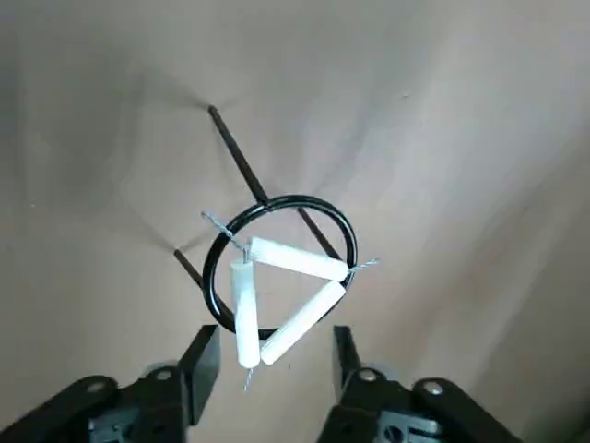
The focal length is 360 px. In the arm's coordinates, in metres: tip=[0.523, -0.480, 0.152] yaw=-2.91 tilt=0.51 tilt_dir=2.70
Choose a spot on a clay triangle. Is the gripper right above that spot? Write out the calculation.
Clay triangle: at (281, 293)
Going straight down, the gripper lands at: (211, 215)
Offset right in the picture ≈ 0.058 m
Offset up in the picture ≈ -0.092 m
Picture right, in the arm's axes = (cos(yaw), sin(yaw)) = (cos(-2.91), sin(-2.91)) = (-0.973, -0.230)
Picture up, in the arm's axes = (-sin(yaw), cos(yaw)) = (0.230, -0.973)
Move = offset right × picture right + offset up × picture up = 0.058 × (-0.973, -0.230) + (-0.092) × (0.230, -0.973) = (-0.078, 0.076) m
New position = tip + move = (0.523, -0.480) + (-0.078, 0.076) = (0.445, -0.404) m
Distance to move = √((-0.078)² + 0.076²) = 0.109 m
Lined up (within 0.02 m)? 0.109 ≥ 0.02, so no
